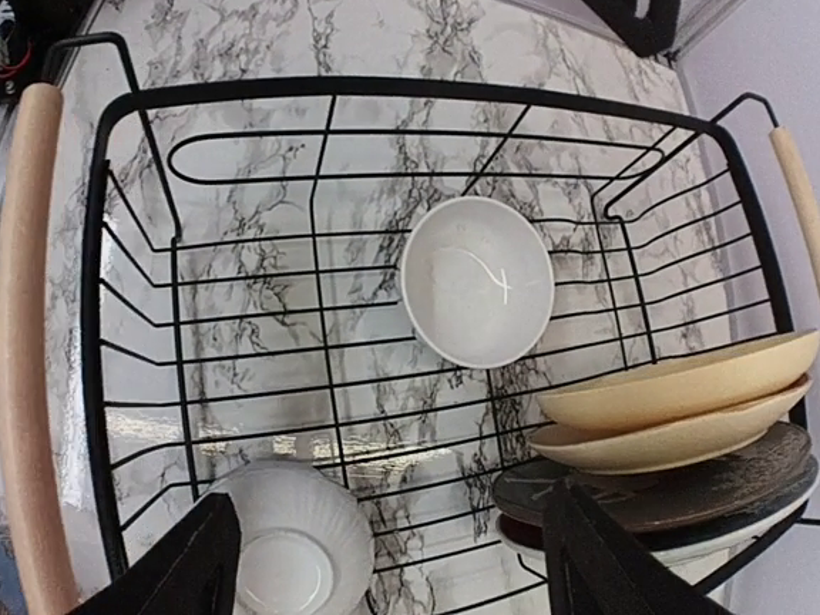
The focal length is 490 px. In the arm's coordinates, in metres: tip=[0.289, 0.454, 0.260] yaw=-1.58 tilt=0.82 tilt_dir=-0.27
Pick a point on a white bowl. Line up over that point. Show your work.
White bowl: at (476, 276)
Where the gripper would land: (291, 452)
Offset right in the picture ≈ 0.126 m
Offset up in the picture ≈ 0.124 m
Picture right, in the arm's axes = (cos(yaw), sin(yaw)) = (cos(-1.58), sin(-1.58)) = (-0.009, -1.000)
Picture up, in the arm's axes = (-sin(yaw), cos(yaw)) = (1.000, -0.009)
Move = offset right × picture right + offset up × picture up = 0.126 × (-0.009, -1.000) + 0.124 × (1.000, -0.009) = (0.123, -0.127) m
Goal = tip + move = (0.289, 0.454) + (0.123, -0.127) = (0.412, 0.327) m
Distance to move = √(0.123² + (-0.127)²) = 0.177 m
Lined up before moving (within 0.02 m)? 0.177 ≥ 0.02, so no
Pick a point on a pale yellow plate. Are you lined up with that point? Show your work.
Pale yellow plate: at (701, 437)
Where the gripper would land: (291, 452)
Offset right in the picture ≈ 0.173 m
Offset up in the picture ≈ 0.002 m
Picture right, in the arm's axes = (cos(yaw), sin(yaw)) = (cos(-1.58), sin(-1.58)) = (-0.009, -1.000)
Picture up, in the arm's axes = (-sin(yaw), cos(yaw)) = (1.000, -0.009)
Move = offset right × picture right + offset up × picture up = 0.173 × (-0.009, -1.000) + 0.002 × (1.000, -0.009) = (0.000, -0.173) m
Goal = tip + move = (0.289, 0.454) + (0.000, -0.173) = (0.289, 0.281) m
Distance to move = √(0.000² + (-0.173)²) = 0.173 m
Lined up (within 0.02 m)? 0.173 ≥ 0.02, so no
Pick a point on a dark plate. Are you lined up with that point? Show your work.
Dark plate: at (669, 500)
Where the gripper would land: (291, 452)
Offset right in the picture ≈ 0.163 m
Offset up in the picture ≈ -0.028 m
Picture right, in the arm's axes = (cos(yaw), sin(yaw)) = (cos(-1.58), sin(-1.58)) = (-0.009, -1.000)
Picture up, in the arm's axes = (-sin(yaw), cos(yaw)) = (1.000, -0.009)
Move = offset right × picture right + offset up × picture up = 0.163 × (-0.009, -1.000) + (-0.028) × (1.000, -0.009) = (-0.029, -0.163) m
Goal = tip + move = (0.289, 0.454) + (-0.029, -0.163) = (0.260, 0.291) m
Distance to move = √((-0.029)² + (-0.163)²) = 0.166 m
Lined up (within 0.02 m)? 0.166 ≥ 0.02, so no
